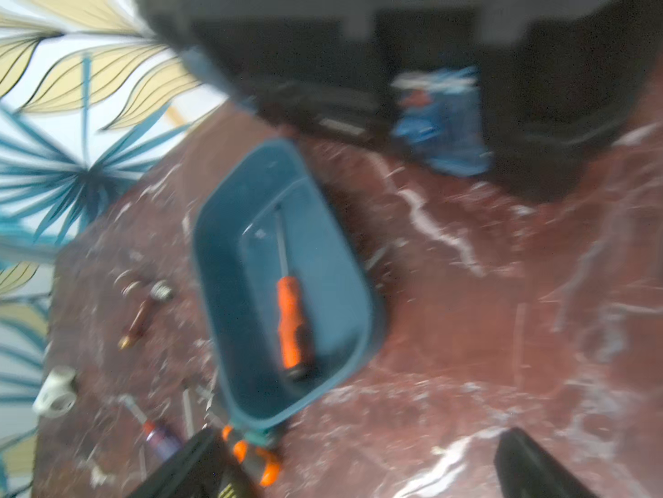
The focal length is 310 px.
Q1. The screwdriver near (x=291, y=326): still ahead of the fingertips after they advance 12 centimetres in the direction they face?
A: Yes
B: No
A1. A

Q2. how far sideways is the screwdriver near (x=291, y=326) from the tool tip
A: left: 7 centimetres
B: right: 7 centimetres
A2. A

